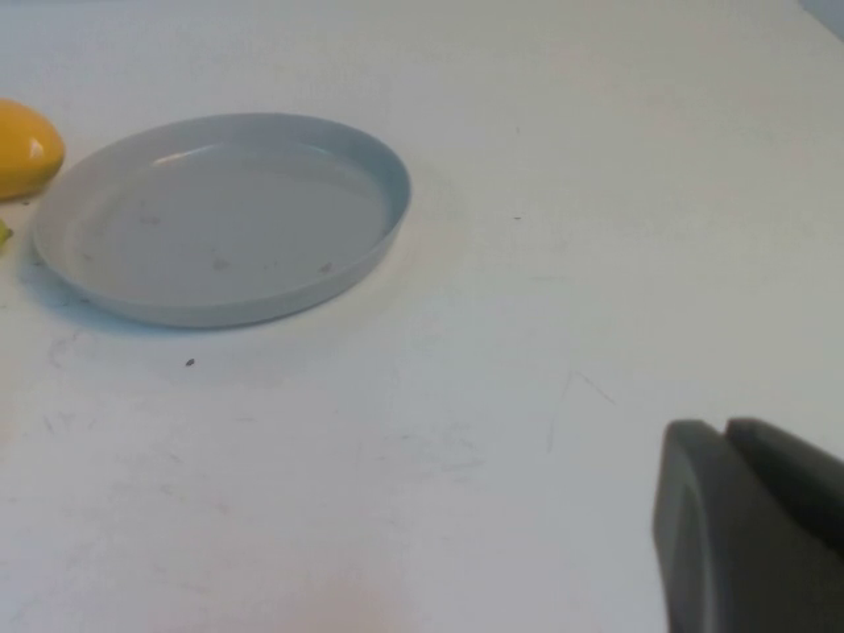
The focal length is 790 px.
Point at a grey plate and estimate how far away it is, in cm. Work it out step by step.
Location: (230, 218)
Opposite edges: (34, 228), (404, 213)
Size in pixels = √((404 - 34)² + (228 - 213)²) = 370 px
Actual size ≈ 18.7 cm
Depth = focal length × actual size / size in pixels = 790 × 18.7 / 370 = 39.9 cm
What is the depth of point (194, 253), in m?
0.407
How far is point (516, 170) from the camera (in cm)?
47.4
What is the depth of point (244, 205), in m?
0.443
